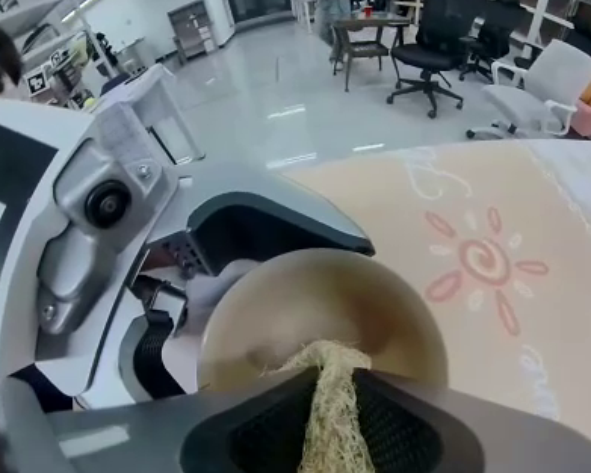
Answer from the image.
> How much distance separates the camera from the spot at column 461, row 204? Tell me briefly.
Maybe 17.4 cm.
> Distance of the spot at column 206, row 150 from the lens? Tell me briefly.
Looks like 195.3 cm.
> I'm trying to tell which is farther from the camera, the spot at column 257, row 71 or the spot at column 550, row 242. Answer in a sentence.
The spot at column 257, row 71 is the farther one.
> Does the spot at column 463, row 355 lie beyond 25 cm of the camera?
No.
> From the camera, how far is the spot at column 498, row 322? Answer in a sentence.
That's 11.3 cm.
> Estimate depth: the spot at column 448, row 253. Answer in a sentence.
The camera is 15.2 cm from the spot at column 448, row 253.
